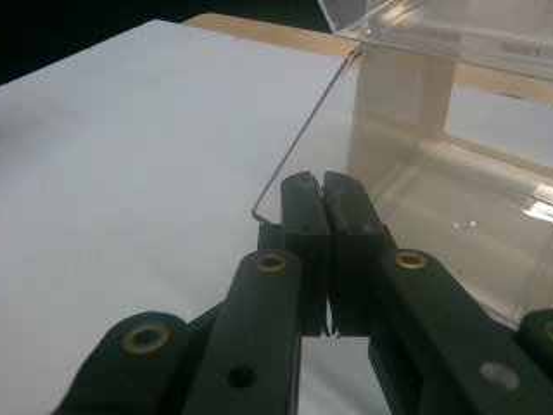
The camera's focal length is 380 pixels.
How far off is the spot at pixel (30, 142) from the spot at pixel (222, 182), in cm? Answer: 23.2 centimeters
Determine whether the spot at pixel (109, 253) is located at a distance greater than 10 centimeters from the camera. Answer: yep
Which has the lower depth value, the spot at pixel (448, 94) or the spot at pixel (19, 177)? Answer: the spot at pixel (448, 94)
